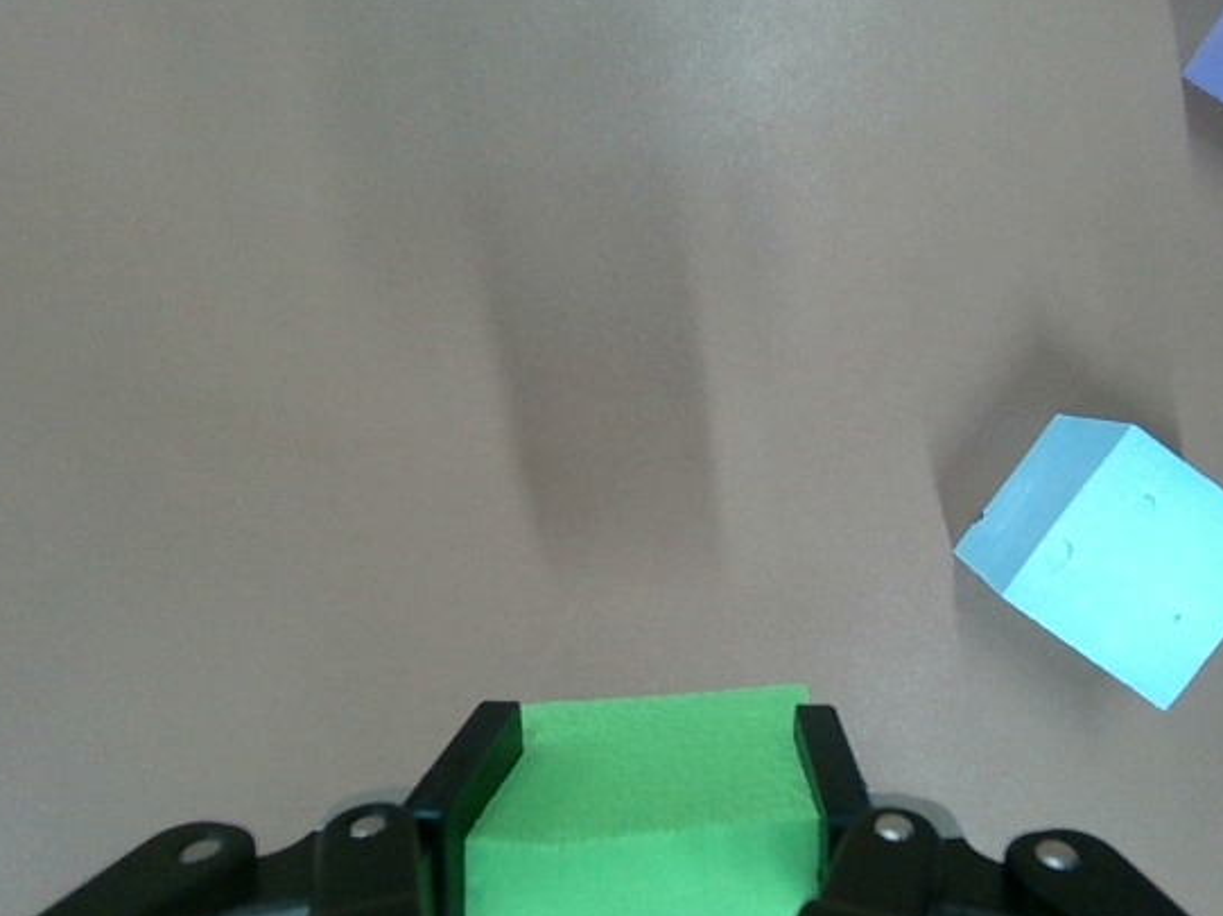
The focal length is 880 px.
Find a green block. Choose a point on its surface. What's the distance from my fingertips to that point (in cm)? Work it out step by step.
Where the fingertips would meet: pixel (655, 780), depth ≈ 16.4 cm
Green block: pixel (638, 804), depth ≈ 13.5 cm
Ahead = object depth − fingertip depth = 13.5 − 16.4 = -2.9 cm
Right of the fingertips ≈ -0.1 cm
Down from the fingertips ≈ -0.7 cm
Distance = √(ahead² + right² + down²) = √((-2.9)² + (-0.1)² + (-0.7)²) = 3.0 cm
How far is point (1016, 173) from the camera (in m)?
0.298
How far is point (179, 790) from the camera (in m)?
0.332
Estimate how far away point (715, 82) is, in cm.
29.9
